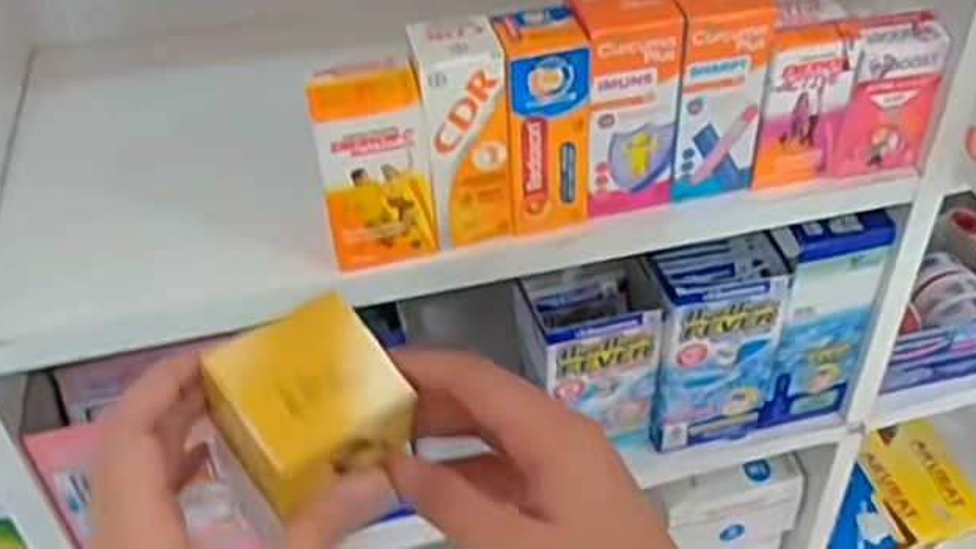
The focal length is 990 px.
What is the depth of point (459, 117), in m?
0.450
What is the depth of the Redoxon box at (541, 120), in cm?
47.6
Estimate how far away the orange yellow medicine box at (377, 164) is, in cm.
45.7
